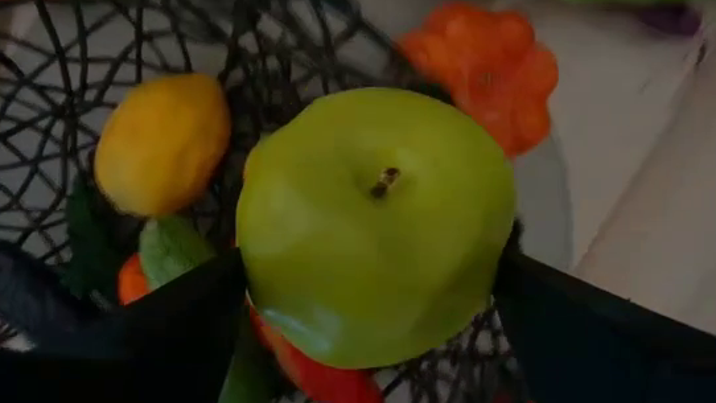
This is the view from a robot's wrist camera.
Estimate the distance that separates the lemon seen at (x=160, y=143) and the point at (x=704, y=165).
~0.287 metres
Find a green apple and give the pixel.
(x=374, y=222)
